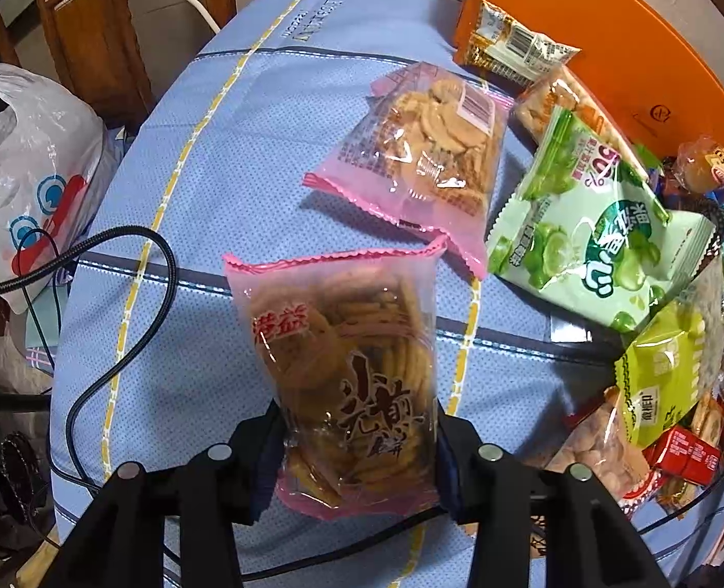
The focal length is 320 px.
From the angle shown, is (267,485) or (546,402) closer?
(267,485)

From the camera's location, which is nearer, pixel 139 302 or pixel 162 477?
pixel 162 477

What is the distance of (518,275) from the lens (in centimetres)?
12.8

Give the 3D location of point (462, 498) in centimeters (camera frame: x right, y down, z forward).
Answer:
(2.4, 4.7, 6.0)

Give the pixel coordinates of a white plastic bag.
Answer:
(23,171)

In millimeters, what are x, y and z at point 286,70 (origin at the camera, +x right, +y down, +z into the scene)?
(-46, -141, 160)

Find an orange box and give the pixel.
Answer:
(616, 42)

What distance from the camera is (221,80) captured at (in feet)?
0.515

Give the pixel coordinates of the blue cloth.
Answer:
[203, 181]

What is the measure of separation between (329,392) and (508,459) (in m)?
0.053

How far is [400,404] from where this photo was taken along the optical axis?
0.086 m

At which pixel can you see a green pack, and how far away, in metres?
[595,233], 0.106 metres

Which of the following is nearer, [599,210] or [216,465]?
[216,465]

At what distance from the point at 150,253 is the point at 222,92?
0.360 ft

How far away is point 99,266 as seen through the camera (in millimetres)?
128

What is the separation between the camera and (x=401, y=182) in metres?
0.120

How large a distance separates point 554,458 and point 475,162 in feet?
0.415

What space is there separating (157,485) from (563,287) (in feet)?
0.527

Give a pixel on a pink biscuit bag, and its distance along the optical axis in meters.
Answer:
(342,367), 0.086 meters

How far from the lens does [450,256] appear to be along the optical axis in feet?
0.452

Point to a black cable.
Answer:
(172, 277)

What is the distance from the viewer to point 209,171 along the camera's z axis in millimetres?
142

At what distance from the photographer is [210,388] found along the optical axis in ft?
0.393
